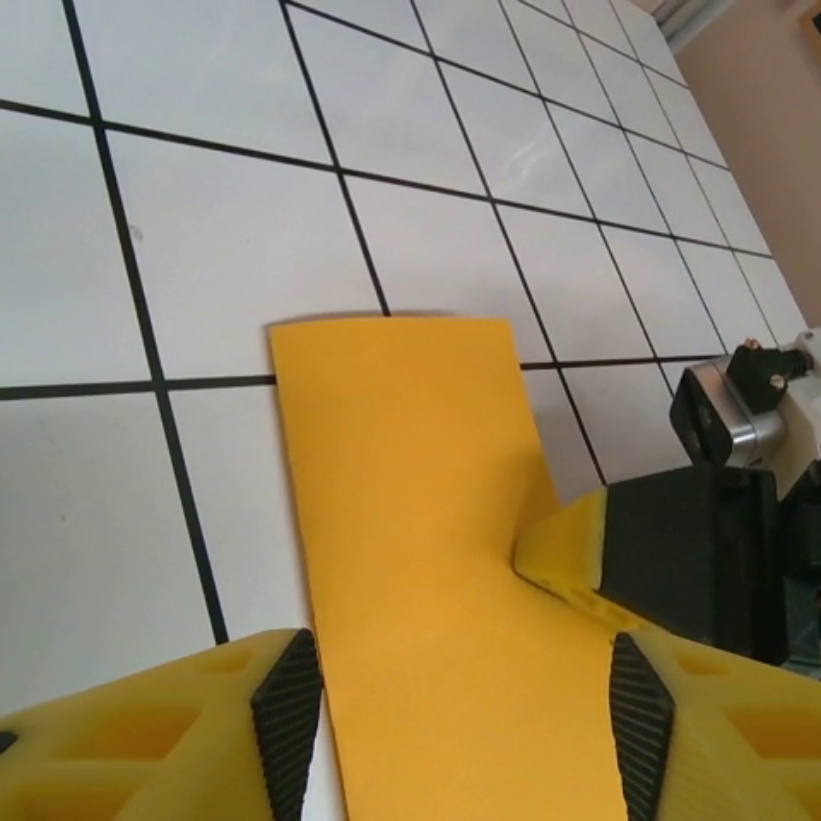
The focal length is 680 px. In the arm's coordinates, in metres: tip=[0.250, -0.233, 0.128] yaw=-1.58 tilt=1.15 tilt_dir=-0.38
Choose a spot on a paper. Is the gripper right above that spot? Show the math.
Paper: at (425, 565)
Spot straight below the gripper: (172, 738)
Offset right in the image ≈ 0.072 m
Offset up in the image ≈ 0.061 m
Image right, in the arm's axes = (cos(yaw), sin(yaw)) = (cos(-1.58), sin(-1.58)) = (-0.009, -1.000)
Image up, in the arm's axes = (-sin(yaw), cos(yaw)) = (1.000, -0.009)
Move = offset right · image right + offset up · image up = 0.072 · (-0.009, -1.000) + 0.061 · (1.000, -0.009) = (0.060, -0.073) m
New position = tip + move = (0.250, -0.233) + (0.060, -0.073) = (0.310, -0.306) m
Distance to move = √(0.060² + (-0.073)²) = 0.094 m
Lined up (within 0.02 m)? 0.094 ≥ 0.02, so no
